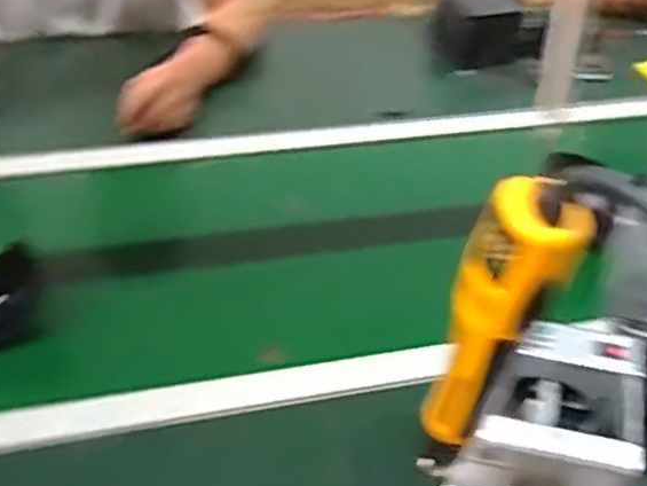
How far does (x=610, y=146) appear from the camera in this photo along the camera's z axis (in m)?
1.175

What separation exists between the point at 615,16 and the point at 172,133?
0.814 metres

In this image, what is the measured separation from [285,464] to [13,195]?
0.587 metres

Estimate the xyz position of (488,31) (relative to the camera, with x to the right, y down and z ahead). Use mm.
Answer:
(271, -340, 1248)

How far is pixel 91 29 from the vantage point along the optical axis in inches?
52.34

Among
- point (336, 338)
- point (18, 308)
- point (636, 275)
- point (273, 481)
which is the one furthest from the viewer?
point (336, 338)

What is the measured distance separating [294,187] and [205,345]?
11.55 inches

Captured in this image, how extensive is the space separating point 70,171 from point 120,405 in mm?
428

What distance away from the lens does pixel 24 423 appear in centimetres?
67.3

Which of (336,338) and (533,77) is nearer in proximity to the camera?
(336,338)

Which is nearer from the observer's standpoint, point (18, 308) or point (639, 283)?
point (639, 283)

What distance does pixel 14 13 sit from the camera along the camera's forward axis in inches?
51.42

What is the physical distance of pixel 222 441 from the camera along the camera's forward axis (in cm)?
60.4

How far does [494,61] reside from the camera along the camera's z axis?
4.191 ft

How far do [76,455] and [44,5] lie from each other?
921 mm

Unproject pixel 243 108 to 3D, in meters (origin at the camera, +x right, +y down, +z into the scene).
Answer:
(-0.127, -0.213, 1.257)

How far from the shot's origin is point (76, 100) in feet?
4.389

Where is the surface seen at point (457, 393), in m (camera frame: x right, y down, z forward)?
(0.070, 0.079, 0.380)

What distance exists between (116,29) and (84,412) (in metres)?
0.832

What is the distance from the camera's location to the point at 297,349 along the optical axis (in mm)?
855

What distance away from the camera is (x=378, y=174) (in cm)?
104.5

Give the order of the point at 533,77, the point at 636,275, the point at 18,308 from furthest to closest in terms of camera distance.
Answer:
the point at 533,77 > the point at 18,308 > the point at 636,275
